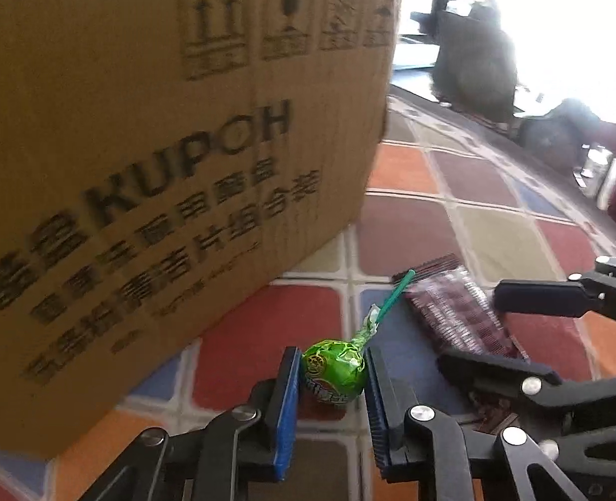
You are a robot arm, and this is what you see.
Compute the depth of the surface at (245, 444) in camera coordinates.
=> 6.7 cm
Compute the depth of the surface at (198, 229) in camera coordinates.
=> 9.3 cm
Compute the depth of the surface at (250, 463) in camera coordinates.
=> 6.1 cm
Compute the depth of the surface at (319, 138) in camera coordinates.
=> 10.8 cm
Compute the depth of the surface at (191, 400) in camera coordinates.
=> 11.6 cm
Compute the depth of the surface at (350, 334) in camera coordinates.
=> 13.9 cm
